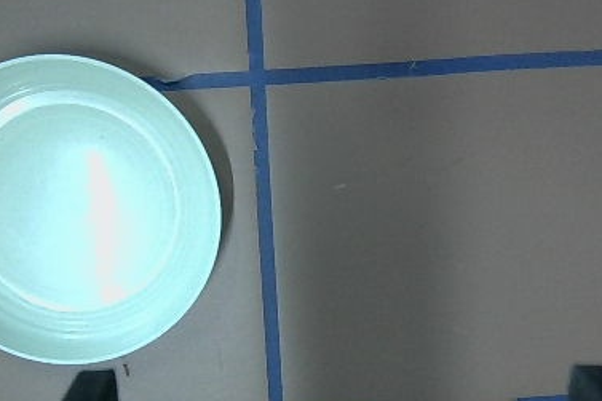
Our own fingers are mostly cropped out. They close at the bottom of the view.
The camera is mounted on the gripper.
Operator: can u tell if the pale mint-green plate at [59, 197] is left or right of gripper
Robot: left
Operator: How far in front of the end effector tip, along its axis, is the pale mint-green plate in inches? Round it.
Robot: 13
